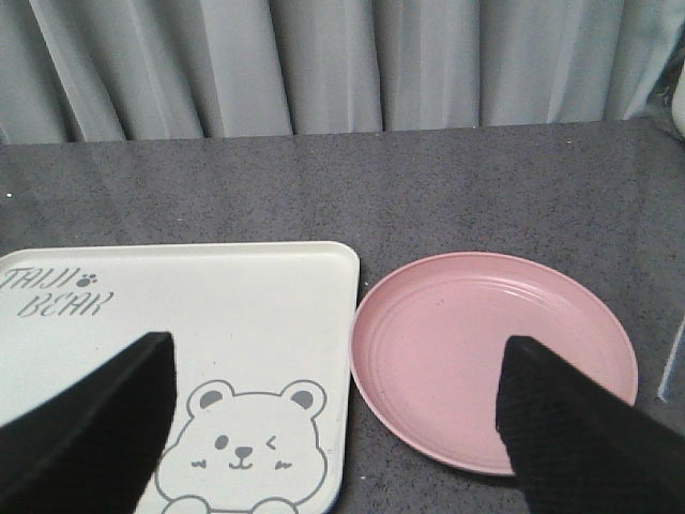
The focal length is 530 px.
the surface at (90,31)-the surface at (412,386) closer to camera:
The surface at (412,386)
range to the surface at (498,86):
69 cm
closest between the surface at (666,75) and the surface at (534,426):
The surface at (534,426)
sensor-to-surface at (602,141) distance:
65 cm
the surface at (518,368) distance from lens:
11 cm
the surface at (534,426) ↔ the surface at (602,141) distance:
63 cm
